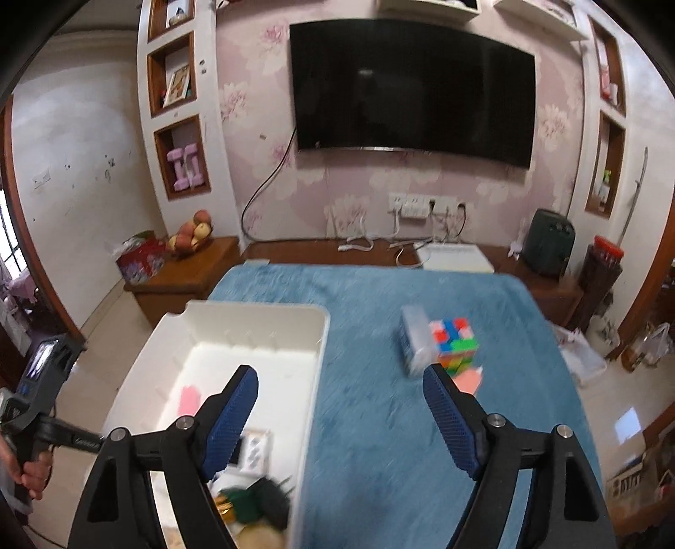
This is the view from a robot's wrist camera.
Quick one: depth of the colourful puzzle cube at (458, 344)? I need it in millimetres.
309 mm
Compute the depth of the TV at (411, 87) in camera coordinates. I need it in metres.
0.767 m
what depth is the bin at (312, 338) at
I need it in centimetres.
35.5 cm
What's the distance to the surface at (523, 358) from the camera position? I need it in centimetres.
33.8 cm
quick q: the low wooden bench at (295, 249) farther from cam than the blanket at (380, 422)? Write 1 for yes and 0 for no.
1
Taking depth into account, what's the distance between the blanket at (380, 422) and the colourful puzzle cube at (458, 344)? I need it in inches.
5.5 in
